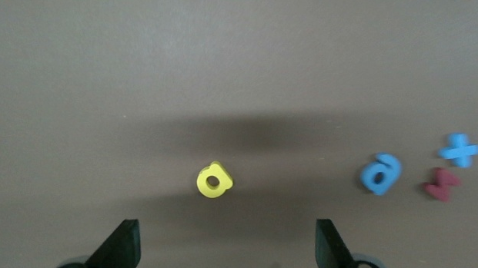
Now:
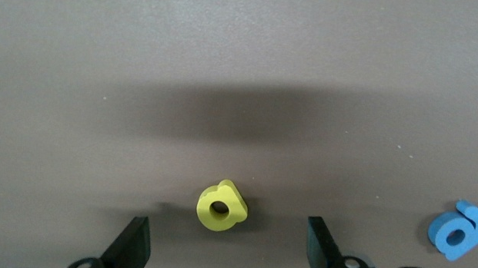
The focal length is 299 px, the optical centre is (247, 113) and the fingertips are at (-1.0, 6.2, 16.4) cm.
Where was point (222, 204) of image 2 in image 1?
[214, 177]
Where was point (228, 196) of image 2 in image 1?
[217, 172]
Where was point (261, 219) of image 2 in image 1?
[244, 185]
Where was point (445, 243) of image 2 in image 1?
[372, 183]
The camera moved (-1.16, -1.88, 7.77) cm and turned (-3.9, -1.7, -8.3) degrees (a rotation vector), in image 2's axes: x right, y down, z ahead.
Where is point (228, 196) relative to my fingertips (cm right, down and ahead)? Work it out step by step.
Match in image 1: (217, 172)
Lens distortion: small
With the camera's turn undone = (217, 172) rotated by (3.9, 1.7, 8.3) degrees = (220, 147)
Parallax in y = 147 - 196 = -49 px
Pixels from centre = 147 - 113 = 34 px
Depth = (focal length * move down - pixels from centre * move ahead) / parallax = (299 * (-1.88) - 34 * 7.77) / (-49) = (-562.12 - 264.18) / (-49) = -826.3 / (-49) = 16.9 cm
Right of the camera = (x - centre x) * depth / focal length = (228 - 247) * 16.9 / 299 = -1.1 cm
Down from the camera = (y - centre y) * depth / focal length = (196 - 113) * 16.9 / 299 = 4.7 cm
From the fingertips = (right, down, depth) - fingertips = (-1.1, 4.7, 16.9) - (-1.0, 6.2, 16.4) = (-0.1, -1.5, 0.5) cm
Between the fingers? maybe
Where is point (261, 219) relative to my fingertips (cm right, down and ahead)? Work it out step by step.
Match in image 1: (244, 185)
Lens distortion: small
With the camera's turn undone = (244, 185) rotated by (3.9, 1.7, 8.3) degrees = (244, 163)
Parallax in y = 163 - 219 = -56 px
Pixels from centre = 163 - 113 = 50 px
Depth = (focal length * move down - pixels from centre * move ahead) / parallax = (299 * (-1.88) - 50 * 7.77) / (-56) = (-562.12 - 388.5) / (-56) = -950.62 / (-56) = 17.0 cm
Right of the camera = (x - centre x) * depth / focal length = (261 - 247) * 17.0 / 299 = 0.8 cm
Down from the camera = (y - centre y) * depth / focal length = (219 - 113) * 17.0 / 299 = 6.0 cm
From the fingertips = (right, down, depth) - fingertips = (0.8, 6.0, 17.0) - (-1.0, 6.2, 16.4) = (1.8, -0.2, 0.6) cm
Between the fingers? maybe
